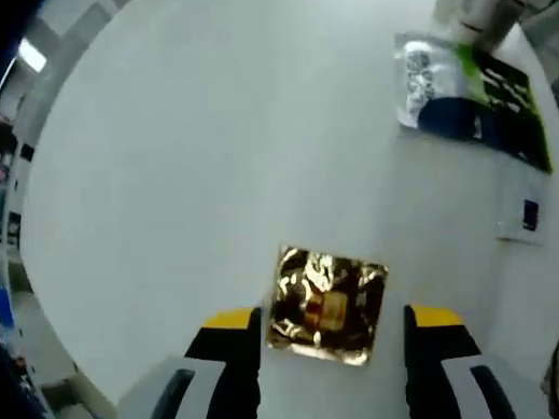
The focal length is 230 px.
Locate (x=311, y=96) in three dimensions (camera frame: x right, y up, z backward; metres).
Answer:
(0.020, 0.079, -0.146)

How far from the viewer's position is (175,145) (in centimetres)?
16.8

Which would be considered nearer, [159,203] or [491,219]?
[491,219]

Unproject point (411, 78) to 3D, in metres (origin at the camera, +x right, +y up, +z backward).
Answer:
(0.093, 0.100, -0.128)

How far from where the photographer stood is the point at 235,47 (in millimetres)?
176

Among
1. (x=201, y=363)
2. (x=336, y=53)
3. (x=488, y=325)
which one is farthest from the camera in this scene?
(x=336, y=53)

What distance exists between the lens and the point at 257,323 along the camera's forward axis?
10.3cm

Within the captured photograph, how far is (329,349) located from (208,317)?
3.18 inches

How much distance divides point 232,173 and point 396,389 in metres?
0.181

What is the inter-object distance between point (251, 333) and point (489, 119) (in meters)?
0.208

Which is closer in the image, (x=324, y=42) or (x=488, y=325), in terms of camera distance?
(x=488, y=325)

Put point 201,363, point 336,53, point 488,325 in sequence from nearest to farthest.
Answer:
1. point 201,363
2. point 488,325
3. point 336,53

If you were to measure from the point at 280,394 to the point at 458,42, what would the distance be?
12.80 inches

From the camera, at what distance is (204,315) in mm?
139

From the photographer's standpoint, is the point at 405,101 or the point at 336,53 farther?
the point at 336,53

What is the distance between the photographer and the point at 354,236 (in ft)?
0.406

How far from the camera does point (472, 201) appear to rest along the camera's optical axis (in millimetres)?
107

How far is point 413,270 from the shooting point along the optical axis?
112 mm

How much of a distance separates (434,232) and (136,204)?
22.4 centimetres

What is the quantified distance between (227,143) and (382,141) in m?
0.105

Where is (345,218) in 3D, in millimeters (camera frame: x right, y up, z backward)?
(37, -5, -127)

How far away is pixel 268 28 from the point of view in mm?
173

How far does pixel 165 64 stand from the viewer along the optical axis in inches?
7.96
